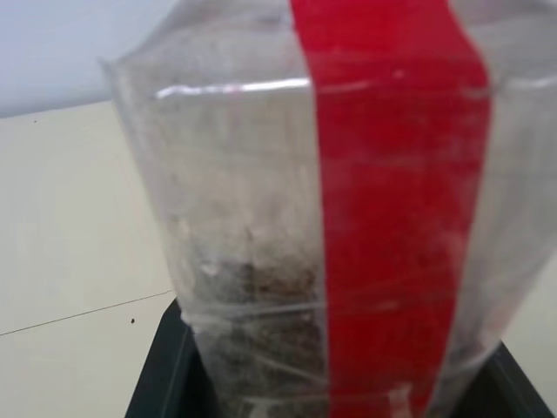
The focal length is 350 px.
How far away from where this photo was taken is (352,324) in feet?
0.232

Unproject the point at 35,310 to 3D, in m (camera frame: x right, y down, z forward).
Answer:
(-0.131, 0.054, 0.182)

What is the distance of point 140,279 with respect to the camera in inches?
7.65

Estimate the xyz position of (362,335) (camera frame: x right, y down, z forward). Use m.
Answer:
(0.017, 0.025, 0.068)

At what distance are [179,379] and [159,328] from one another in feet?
0.053

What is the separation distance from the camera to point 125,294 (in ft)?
0.609

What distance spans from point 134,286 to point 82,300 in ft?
0.093

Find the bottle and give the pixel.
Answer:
(347,218)

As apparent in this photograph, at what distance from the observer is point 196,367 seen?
0.062 metres

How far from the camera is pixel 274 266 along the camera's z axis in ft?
0.473

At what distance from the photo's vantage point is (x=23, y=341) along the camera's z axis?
0.167 m

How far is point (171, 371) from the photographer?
6.1 centimetres

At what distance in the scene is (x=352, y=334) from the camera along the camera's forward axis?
0.068 m
